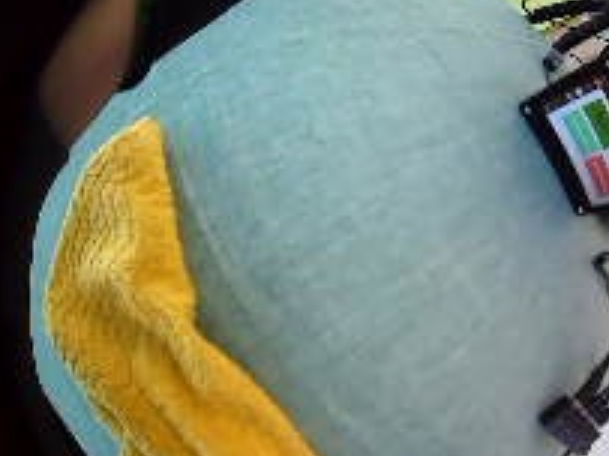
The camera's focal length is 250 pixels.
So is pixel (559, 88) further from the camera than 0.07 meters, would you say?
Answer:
Yes.
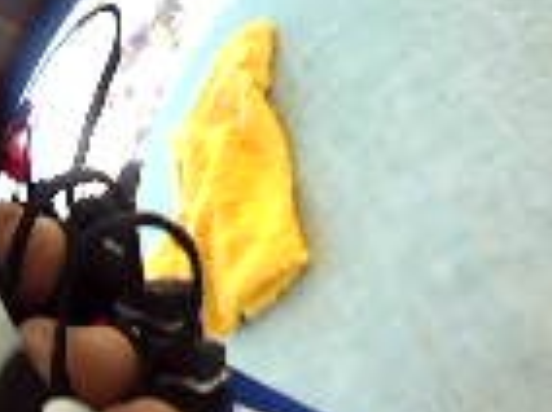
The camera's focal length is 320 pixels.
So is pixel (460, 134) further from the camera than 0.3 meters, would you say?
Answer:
No.
